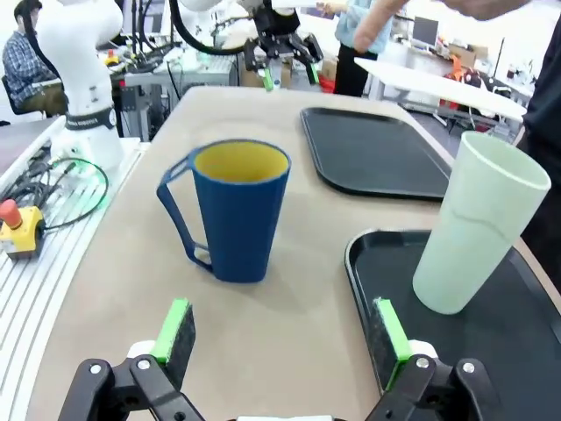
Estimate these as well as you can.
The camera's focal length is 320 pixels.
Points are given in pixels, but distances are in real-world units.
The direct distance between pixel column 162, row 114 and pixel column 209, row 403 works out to 93.4 inches.
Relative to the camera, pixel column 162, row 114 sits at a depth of 86.9 inches.
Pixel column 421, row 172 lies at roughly 20.4 inches from the camera.
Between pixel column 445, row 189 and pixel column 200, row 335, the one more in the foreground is pixel column 200, row 335.
